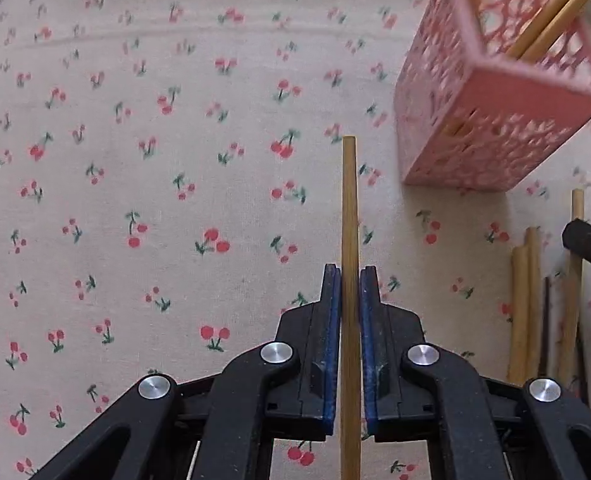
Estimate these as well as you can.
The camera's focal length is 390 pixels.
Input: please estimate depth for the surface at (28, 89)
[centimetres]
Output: 20.7
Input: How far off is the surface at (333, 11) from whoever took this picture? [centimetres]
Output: 23.6
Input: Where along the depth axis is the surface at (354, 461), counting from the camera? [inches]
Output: 4.6
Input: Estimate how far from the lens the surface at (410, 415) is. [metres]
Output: 0.069
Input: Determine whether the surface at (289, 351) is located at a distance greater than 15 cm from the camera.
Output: no
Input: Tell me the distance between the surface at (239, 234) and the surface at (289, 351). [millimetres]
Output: 112
